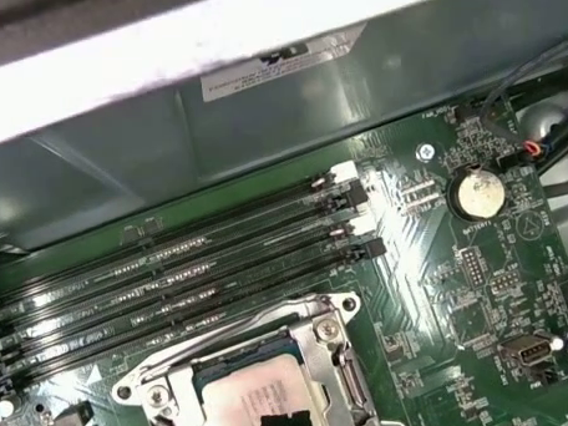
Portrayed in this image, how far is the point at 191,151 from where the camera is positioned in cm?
12.8

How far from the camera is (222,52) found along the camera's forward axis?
0.05 meters

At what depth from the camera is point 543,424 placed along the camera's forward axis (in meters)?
0.21

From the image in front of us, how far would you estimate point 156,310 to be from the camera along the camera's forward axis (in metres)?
0.19

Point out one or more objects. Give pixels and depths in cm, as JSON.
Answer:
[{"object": "case wall", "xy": [238, 125], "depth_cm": 12.1}, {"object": "silver cpu cover", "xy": [335, 355], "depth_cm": 19.0}, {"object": "coin battery", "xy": [473, 193], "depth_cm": 20.3}]

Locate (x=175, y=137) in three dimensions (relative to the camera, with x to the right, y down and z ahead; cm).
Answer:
(-2.4, -1.7, 11.0)

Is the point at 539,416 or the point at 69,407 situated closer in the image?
the point at 69,407

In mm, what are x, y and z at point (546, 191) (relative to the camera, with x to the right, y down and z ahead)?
(118, -10, 228)

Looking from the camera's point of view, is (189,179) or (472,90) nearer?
(189,179)

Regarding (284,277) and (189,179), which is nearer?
(189,179)

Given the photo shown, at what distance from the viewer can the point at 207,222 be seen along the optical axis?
0.19 metres

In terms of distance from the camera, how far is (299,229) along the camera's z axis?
19.5 centimetres

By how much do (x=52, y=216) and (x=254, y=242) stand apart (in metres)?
0.07

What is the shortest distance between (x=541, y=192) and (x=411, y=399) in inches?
4.05

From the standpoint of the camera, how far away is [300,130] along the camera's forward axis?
16.1cm

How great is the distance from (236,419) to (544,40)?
0.552 ft

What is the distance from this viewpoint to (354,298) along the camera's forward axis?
19.8cm

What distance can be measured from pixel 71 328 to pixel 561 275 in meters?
0.20
